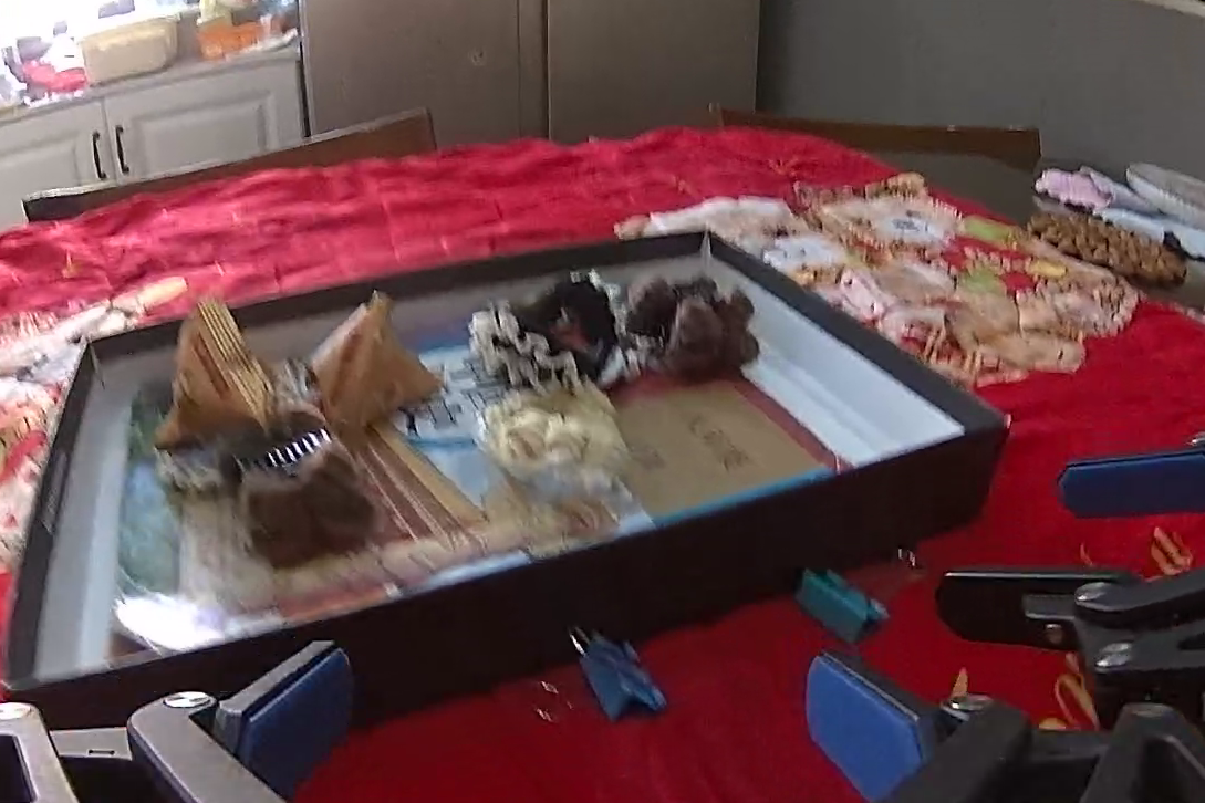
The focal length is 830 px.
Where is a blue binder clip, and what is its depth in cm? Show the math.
Pixel: (620, 678)
Edges: (586, 633), (640, 715)
Span in the image = √((640 - 586)² + (715 - 633)²) = 98 px
Actual span ≈ 2.7 cm
Distance from the camera = focal length × actual span / span in the image = 830 × 2.7 / 98 = 22.9 cm
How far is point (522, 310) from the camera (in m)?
0.343
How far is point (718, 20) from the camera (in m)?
1.493
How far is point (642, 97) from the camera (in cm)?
152.8
